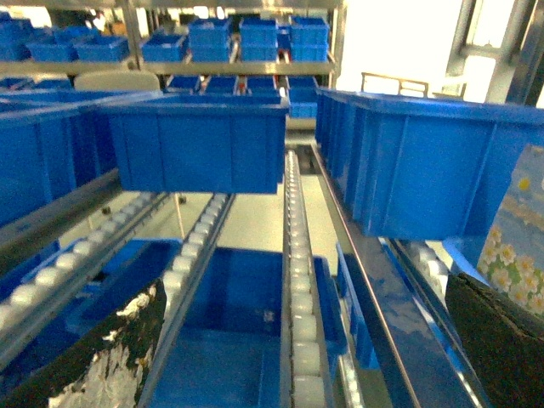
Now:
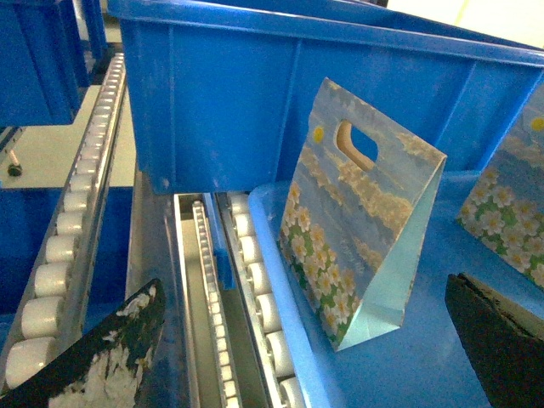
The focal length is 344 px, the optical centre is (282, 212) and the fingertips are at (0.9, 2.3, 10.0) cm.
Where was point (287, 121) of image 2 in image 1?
[478, 184]
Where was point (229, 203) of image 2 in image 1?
[416, 253]
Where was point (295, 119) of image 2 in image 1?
[484, 183]
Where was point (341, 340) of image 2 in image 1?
out of view
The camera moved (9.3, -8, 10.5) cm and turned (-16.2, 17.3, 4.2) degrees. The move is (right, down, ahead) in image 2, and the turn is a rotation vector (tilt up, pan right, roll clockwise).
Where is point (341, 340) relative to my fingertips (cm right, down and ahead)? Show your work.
Match in image 1: out of view, so can't triangulate
Estimated depth ≈ 23.8 cm
Right of the camera = (x - centre x) · depth / focal length = (341 - 282) · 23.8 / 344 = 4.1 cm
Down from the camera = (y - centre y) · depth / focal length = (340 - 212) · 23.8 / 344 = 8.9 cm
Offset = (right, down, depth) - fingertips = (4.1, 8.9, 23.8) - (0.9, 2.3, 10.0) = (3.2, 6.6, 13.8) cm
Between the fingers? no
